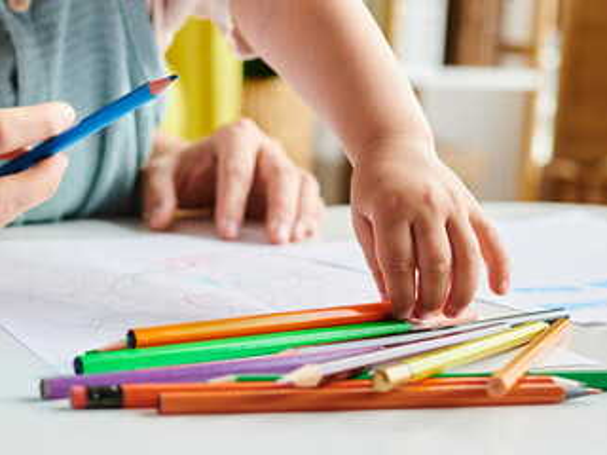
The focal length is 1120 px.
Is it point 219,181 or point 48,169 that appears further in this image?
point 219,181

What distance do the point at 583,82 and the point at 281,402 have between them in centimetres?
277

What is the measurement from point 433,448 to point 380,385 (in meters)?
0.04

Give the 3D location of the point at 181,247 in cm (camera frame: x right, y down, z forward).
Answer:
(-9, 1, 84)

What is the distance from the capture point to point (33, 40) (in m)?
0.88

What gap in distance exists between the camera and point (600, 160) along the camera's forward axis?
2.85 metres

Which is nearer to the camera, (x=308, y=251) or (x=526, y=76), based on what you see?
(x=308, y=251)

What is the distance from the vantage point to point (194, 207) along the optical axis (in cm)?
100

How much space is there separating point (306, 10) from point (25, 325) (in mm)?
330

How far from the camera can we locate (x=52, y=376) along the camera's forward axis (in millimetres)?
481

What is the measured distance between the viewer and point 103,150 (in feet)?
3.15

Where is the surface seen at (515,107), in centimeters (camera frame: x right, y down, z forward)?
(55, -31, 302)

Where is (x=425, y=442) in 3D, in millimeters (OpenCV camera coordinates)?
(47, 83, 441)

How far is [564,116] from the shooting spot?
314 centimetres

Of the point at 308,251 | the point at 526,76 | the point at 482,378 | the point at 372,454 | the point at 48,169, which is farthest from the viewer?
the point at 526,76

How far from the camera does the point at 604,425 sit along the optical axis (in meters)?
0.48

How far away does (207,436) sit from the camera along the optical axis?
1.41ft

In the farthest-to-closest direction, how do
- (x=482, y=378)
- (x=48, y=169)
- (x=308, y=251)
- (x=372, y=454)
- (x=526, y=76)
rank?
(x=526, y=76), (x=308, y=251), (x=48, y=169), (x=482, y=378), (x=372, y=454)

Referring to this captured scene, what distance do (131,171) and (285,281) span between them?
0.30 m

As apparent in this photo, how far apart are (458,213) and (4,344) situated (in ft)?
0.82

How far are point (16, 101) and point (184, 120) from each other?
1.20 metres

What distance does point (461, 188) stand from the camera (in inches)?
25.5
